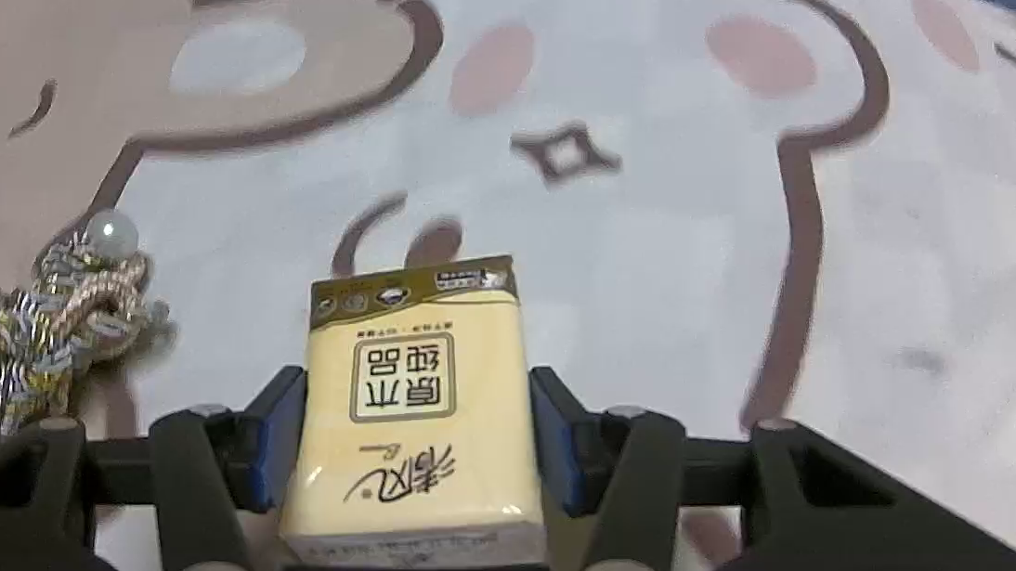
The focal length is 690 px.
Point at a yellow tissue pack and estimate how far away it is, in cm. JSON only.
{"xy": [415, 469], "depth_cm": 10.9}
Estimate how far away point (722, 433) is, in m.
0.16
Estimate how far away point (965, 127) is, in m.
0.21
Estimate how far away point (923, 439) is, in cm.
14.8
